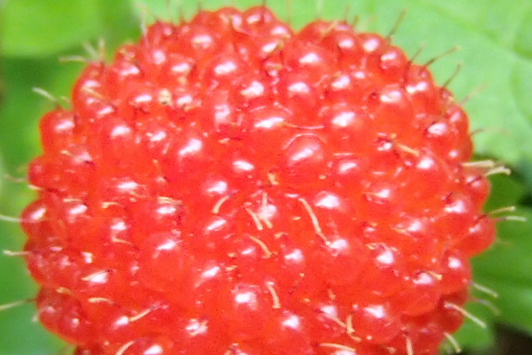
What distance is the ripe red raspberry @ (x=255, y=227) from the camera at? 8.3 centimeters
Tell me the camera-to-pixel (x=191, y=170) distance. 8.4 centimeters
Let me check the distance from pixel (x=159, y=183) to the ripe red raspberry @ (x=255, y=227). 0.4 centimeters
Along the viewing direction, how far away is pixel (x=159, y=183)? 8.4 centimeters
